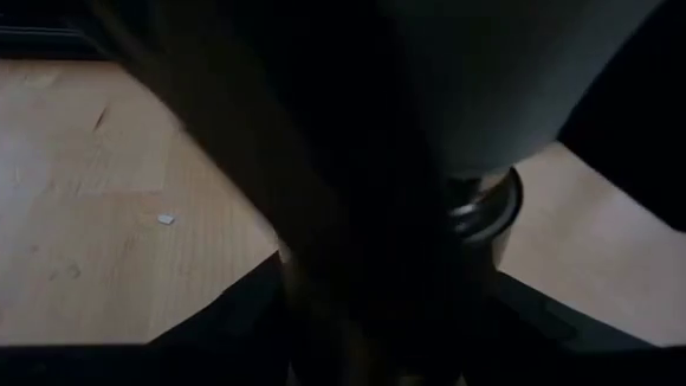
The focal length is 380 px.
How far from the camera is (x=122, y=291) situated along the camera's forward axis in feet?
0.427

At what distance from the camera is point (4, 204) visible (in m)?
0.159

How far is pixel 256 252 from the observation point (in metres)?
0.152

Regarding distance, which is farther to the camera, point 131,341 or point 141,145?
point 141,145

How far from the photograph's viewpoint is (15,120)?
0.216 m

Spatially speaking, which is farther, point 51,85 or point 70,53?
point 70,53

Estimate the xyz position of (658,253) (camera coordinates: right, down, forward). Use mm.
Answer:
(148, 29, 181)

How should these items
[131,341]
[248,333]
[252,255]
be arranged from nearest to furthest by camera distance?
[248,333] < [131,341] < [252,255]

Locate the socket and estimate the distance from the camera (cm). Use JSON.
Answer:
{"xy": [484, 204], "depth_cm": 6.7}

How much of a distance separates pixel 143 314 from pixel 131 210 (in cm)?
5.8

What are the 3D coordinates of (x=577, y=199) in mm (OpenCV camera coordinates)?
(129, 4, 213)

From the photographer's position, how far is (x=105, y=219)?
15.8cm

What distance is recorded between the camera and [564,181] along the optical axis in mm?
227

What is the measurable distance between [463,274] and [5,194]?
0.196 metres

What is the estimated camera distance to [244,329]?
60 millimetres

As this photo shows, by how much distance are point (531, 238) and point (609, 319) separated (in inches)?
1.78

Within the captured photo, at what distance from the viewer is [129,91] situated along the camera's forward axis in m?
0.264

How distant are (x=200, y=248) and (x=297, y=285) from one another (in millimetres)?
91
